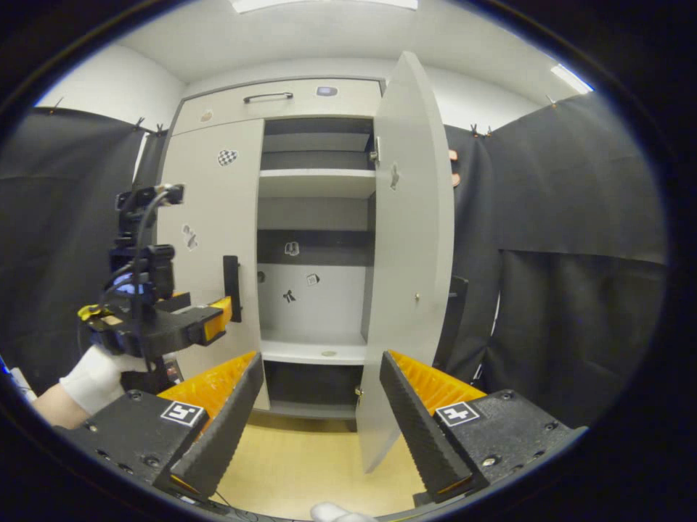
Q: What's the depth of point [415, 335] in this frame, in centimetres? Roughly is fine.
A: 23
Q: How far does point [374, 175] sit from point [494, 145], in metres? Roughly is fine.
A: 1.07
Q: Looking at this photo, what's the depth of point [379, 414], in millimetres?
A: 312
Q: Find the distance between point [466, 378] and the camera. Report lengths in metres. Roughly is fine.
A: 1.09
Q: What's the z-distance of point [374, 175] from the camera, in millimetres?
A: 421
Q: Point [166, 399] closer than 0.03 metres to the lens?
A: no
